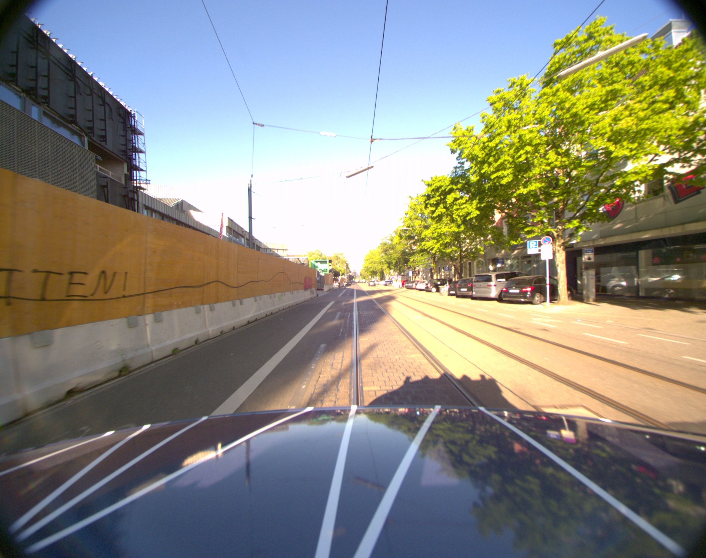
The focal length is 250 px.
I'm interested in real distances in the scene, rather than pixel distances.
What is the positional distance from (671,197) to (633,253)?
2965 mm

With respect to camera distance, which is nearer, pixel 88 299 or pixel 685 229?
pixel 88 299

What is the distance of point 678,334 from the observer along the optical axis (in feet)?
23.3

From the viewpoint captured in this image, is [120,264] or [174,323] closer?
[120,264]

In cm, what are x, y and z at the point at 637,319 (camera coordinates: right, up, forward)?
(1066, -140, 932)

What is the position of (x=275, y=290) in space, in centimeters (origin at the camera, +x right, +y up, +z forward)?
(-431, -45, 1360)

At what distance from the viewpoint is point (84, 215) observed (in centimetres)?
387

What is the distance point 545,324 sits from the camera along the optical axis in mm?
9173

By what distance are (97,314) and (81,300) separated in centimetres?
37

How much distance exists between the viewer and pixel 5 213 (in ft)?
9.74

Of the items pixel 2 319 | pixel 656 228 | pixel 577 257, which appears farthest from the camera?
pixel 577 257

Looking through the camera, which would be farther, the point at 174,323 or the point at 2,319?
the point at 174,323

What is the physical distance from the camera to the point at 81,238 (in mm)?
3858

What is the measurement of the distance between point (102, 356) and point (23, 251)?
1927mm

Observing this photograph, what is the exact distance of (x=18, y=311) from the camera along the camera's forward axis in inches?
124

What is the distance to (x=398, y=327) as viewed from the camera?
341 inches

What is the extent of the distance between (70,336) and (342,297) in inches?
809

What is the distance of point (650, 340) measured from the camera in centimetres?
684

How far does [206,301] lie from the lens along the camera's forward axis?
23.6 feet

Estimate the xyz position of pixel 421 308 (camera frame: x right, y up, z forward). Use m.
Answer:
(3.96, -1.54, 14.62)

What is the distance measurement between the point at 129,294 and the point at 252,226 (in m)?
17.1

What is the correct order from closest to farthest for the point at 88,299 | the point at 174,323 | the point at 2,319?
the point at 2,319, the point at 88,299, the point at 174,323

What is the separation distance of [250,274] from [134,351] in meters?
5.74
